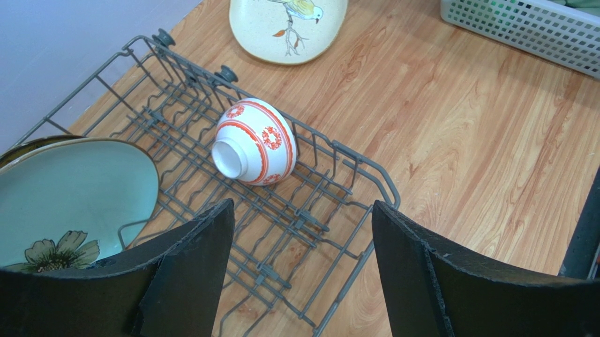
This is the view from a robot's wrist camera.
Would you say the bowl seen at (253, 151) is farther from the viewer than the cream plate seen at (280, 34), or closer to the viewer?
Closer
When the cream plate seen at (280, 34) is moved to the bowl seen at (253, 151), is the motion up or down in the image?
Down
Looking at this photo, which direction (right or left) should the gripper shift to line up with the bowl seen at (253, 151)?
Left
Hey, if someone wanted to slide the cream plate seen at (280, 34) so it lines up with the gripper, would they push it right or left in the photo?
Right
